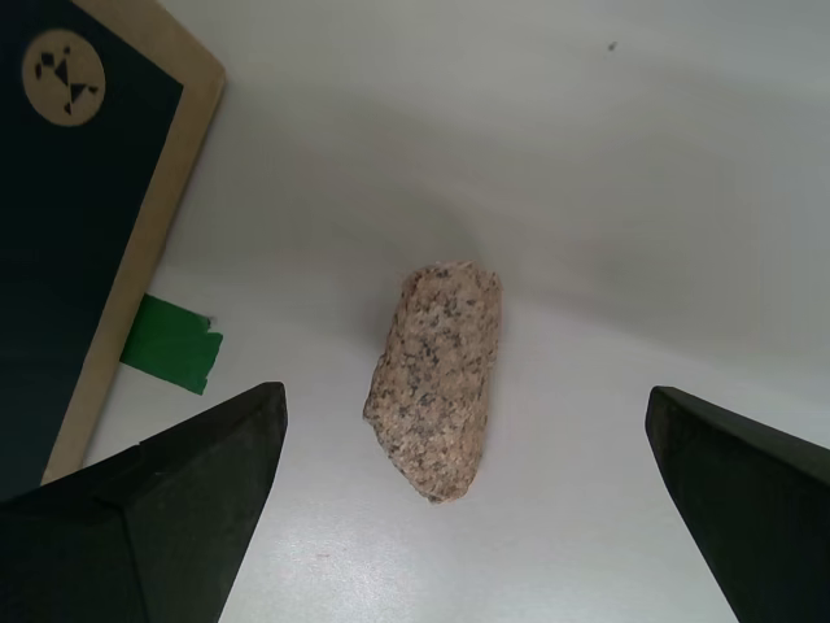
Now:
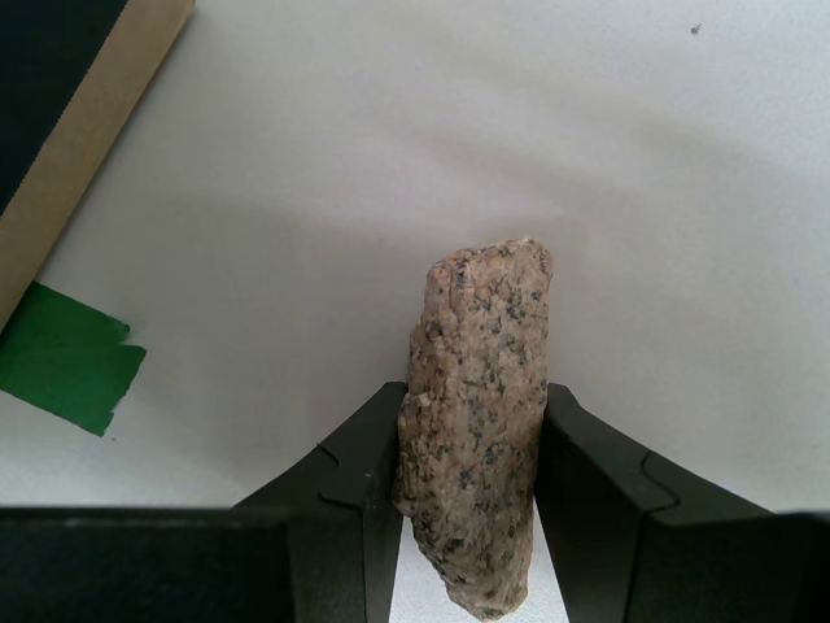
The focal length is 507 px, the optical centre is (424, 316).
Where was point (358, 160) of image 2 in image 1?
[355, 186]
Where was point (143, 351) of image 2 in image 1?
[220, 335]
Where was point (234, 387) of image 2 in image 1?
[282, 358]
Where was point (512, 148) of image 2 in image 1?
[469, 167]
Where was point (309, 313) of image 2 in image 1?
[329, 303]
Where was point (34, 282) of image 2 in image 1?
[145, 294]
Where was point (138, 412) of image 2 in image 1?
[222, 378]
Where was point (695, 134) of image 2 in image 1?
[615, 141]
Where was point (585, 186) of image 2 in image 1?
[526, 192]
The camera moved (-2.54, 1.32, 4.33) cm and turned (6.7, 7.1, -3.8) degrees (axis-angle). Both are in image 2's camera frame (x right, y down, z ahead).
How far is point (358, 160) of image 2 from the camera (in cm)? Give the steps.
Match in image 1: (355, 186)
Lens distortion: small
Without the rotation = (355, 186) rotated by (-6.7, -7.1, 3.8) degrees = (299, 239)
Parallax in y = 239 - 160 = 79 px
Pixels from centre = 239 - 316 = -77 px
Depth = (focal length * move down - pixels from centre * move ahead) / parallax = (507 * 1.32 - (-77) * 4.33) / 79 = (669.24 - (-333.41)) / 79 = 1002.65 / 79 = 12.7 cm
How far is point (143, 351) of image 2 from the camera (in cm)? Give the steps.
Match in image 1: (220, 335)
Lens distortion: small
Without the rotation = (220, 335) rotated by (-6.7, -7.1, 3.8) degrees = (137, 381)
Parallax in y = 381 - 351 = 30 px
Pixels from centre = 381 - 316 = 65 px
Depth = (focal length * move down - pixels from centre * move ahead) / parallax = (507 * 1.32 - 65 * 4.33) / 30 = (669.24 - 281.45) / 30 = 387.79 / 30 = 12.9 cm
